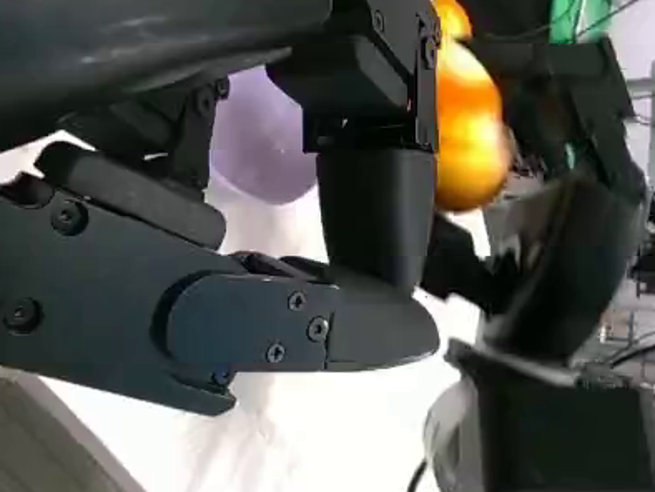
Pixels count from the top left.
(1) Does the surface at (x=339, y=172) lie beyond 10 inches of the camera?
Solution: no
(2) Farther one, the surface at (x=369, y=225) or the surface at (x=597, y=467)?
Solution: Of the surface at (x=369, y=225) and the surface at (x=597, y=467), the one sitting further away is the surface at (x=597, y=467).
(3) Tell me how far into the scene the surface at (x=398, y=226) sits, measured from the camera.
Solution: Along the camera's viewing axis, the surface at (x=398, y=226) is 5.7 inches out.
